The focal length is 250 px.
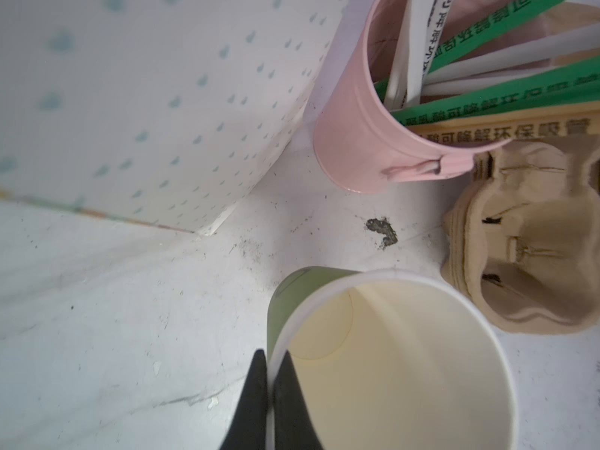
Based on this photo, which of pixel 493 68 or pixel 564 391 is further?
pixel 564 391

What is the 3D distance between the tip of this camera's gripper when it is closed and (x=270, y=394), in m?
0.020

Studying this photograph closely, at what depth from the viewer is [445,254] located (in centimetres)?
25.1

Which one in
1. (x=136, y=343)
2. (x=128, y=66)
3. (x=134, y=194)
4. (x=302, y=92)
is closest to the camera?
(x=128, y=66)

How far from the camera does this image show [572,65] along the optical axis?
114mm

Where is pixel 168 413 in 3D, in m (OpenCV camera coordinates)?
(-0.112, 0.149, 0.205)

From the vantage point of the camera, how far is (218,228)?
0.715 feet

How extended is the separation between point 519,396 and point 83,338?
1.277 ft

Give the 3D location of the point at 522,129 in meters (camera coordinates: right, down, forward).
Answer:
(0.097, -0.039, 0.123)

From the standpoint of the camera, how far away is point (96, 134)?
1.82 inches

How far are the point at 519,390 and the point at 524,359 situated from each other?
0.088 feet

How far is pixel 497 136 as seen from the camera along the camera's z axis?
12.9 cm

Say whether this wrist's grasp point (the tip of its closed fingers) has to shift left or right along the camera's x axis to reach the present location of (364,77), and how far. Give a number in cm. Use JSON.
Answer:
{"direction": "right", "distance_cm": 4.2}

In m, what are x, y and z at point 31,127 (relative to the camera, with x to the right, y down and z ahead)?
(-0.043, -0.015, 0.036)

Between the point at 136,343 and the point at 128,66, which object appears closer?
the point at 128,66

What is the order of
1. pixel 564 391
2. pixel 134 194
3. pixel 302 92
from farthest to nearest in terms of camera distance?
pixel 564 391, pixel 302 92, pixel 134 194

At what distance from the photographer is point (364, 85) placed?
127mm

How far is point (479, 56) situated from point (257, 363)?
183mm

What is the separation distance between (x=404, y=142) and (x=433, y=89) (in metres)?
0.064

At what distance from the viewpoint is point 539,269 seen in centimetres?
22.8

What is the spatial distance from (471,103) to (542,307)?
0.155 meters

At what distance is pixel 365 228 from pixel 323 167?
0.212ft

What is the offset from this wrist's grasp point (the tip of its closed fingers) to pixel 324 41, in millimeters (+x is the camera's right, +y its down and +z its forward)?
(21, -122, 14)

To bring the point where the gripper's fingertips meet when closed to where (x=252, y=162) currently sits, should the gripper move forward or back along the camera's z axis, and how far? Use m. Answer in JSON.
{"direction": "forward", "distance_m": 0.045}

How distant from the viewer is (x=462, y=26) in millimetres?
157

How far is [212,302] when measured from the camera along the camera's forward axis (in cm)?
21.5

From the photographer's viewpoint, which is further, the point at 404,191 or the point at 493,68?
the point at 404,191
